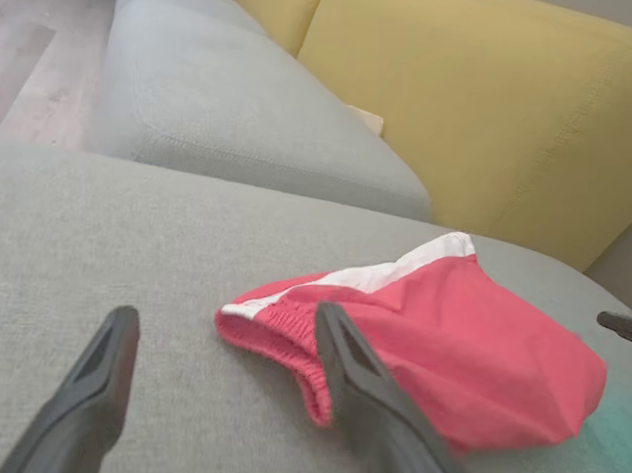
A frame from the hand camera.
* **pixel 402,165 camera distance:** 91.4 cm
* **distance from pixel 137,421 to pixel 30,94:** 151.2 cm
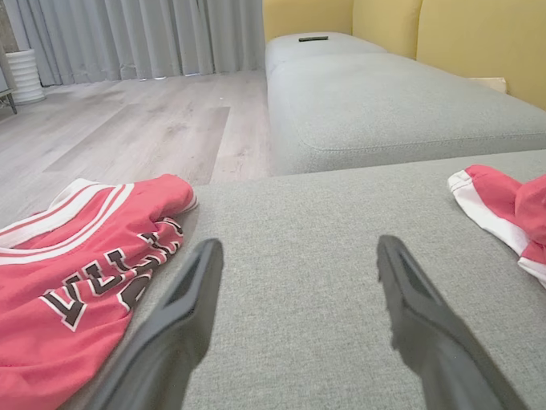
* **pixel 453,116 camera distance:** 74.7 cm
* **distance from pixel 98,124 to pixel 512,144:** 224.7 cm
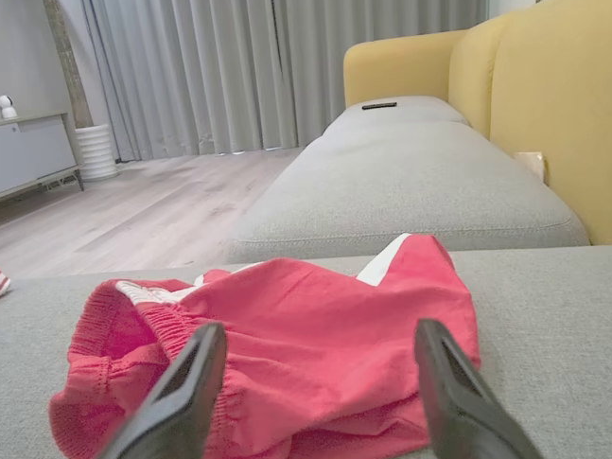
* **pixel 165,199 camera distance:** 270.2 cm
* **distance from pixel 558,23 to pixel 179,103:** 364.9 cm
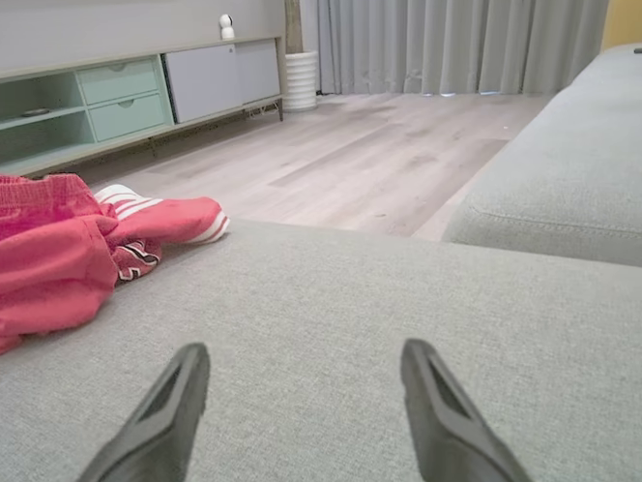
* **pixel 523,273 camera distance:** 36.1 cm
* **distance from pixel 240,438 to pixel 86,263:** 18.6 cm
